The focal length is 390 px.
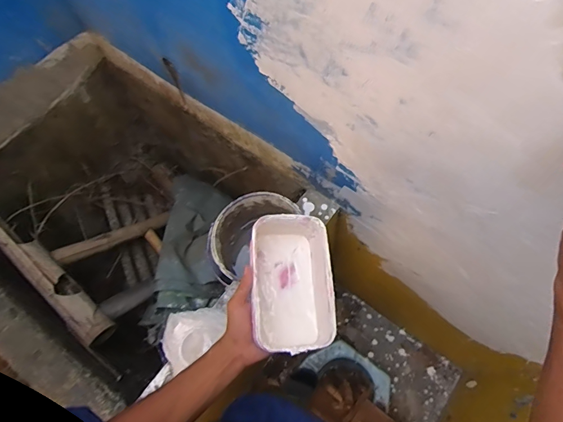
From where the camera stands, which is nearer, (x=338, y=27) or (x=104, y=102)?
(x=338, y=27)

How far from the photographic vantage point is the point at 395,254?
3.282 feet

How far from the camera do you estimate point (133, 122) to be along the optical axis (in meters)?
1.562

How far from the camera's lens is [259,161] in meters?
1.133

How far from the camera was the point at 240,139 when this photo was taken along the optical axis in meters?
1.056

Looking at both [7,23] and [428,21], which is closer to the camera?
[428,21]

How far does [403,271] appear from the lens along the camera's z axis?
1.062 meters

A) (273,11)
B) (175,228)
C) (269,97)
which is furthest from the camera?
(175,228)

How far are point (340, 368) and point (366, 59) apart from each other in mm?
1394

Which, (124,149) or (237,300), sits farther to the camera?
(124,149)

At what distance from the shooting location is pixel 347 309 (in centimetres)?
160.6

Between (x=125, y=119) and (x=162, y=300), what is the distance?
2.463 ft

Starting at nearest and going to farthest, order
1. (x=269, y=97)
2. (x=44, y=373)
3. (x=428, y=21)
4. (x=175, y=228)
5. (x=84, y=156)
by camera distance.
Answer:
1. (x=428, y=21)
2. (x=269, y=97)
3. (x=44, y=373)
4. (x=175, y=228)
5. (x=84, y=156)

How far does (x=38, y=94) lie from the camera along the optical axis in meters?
1.135

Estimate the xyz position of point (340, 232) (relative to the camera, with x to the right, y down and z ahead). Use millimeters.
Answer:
(252, 91, 1629)

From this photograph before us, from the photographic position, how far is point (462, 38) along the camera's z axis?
391 mm

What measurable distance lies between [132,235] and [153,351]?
0.404 metres

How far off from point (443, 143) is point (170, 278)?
879 mm

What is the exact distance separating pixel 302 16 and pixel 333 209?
52.7cm

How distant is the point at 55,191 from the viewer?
1385 millimetres

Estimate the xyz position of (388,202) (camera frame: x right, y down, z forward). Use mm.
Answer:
(223, -17, 793)

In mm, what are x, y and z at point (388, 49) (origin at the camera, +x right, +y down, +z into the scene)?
(131, -197, 470)

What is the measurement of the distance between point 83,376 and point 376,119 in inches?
32.02
